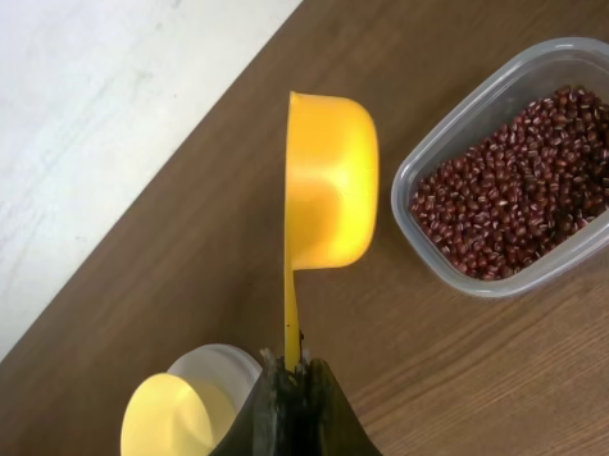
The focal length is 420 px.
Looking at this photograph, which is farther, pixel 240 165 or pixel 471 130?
pixel 240 165

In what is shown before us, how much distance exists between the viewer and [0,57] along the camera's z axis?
0.39m

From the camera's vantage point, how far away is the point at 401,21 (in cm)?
40.7

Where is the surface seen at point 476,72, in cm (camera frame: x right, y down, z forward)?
(14.8, -13.4, 35.5)

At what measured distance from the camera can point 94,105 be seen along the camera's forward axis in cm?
46.4

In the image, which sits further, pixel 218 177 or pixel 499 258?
pixel 218 177

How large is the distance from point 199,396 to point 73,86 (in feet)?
1.13

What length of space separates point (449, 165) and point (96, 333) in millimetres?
528

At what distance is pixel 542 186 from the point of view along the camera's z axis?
0.27 meters

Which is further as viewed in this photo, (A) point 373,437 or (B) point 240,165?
(B) point 240,165

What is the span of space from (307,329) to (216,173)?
0.755 feet

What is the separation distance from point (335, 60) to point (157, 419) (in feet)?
1.33

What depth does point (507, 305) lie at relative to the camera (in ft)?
1.00

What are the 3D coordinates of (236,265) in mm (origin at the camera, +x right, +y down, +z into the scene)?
(-75, 42, 464)

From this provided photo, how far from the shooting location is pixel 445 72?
371 mm

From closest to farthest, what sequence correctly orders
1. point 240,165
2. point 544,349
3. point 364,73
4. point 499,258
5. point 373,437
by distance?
point 499,258, point 544,349, point 373,437, point 364,73, point 240,165

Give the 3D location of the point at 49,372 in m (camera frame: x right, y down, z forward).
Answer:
(-0.391, 0.221, 0.633)

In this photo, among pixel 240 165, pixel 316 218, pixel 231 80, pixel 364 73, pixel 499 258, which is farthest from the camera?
pixel 231 80

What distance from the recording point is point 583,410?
26.9cm

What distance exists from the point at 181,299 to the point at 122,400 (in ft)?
0.52

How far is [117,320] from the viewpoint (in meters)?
0.56

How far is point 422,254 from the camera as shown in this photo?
0.28 metres

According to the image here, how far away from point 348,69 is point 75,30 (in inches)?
10.67
